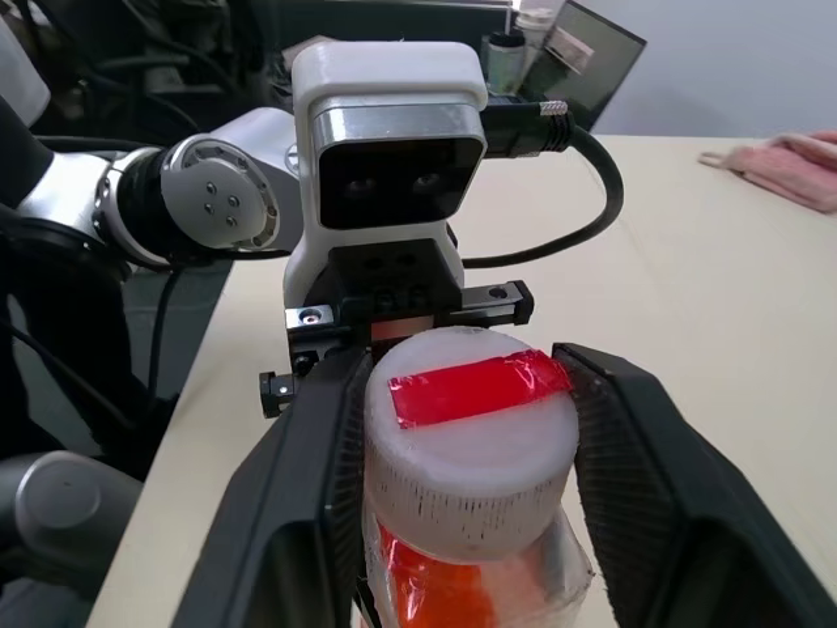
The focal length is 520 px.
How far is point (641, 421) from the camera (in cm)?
7.0
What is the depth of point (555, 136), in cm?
15.5
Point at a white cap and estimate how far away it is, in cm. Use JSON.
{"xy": [466, 489], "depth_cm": 7.8}
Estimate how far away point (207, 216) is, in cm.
25.7
